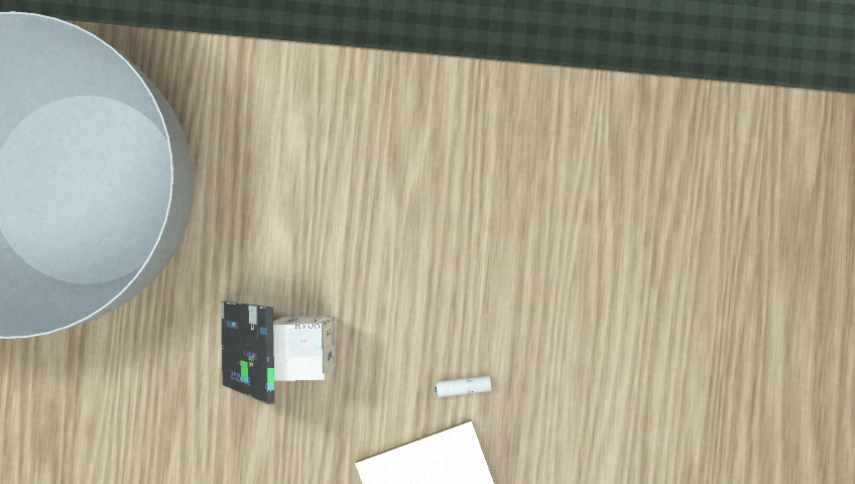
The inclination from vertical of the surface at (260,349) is 25°.
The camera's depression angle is 89°.
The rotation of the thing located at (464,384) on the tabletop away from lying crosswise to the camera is 7°.
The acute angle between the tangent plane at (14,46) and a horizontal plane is 82°.
